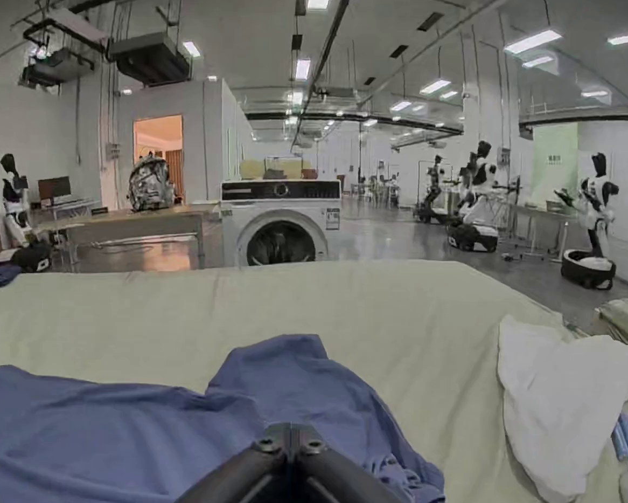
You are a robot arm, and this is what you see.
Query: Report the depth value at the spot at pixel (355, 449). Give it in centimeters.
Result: 28.3 cm
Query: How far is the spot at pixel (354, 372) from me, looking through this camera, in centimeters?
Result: 42.8 cm
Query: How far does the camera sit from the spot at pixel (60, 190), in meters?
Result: 4.203 m
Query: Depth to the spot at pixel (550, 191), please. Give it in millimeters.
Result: 3879 mm
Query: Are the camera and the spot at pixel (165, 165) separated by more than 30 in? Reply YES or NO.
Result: YES
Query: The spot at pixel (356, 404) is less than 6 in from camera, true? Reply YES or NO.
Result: NO
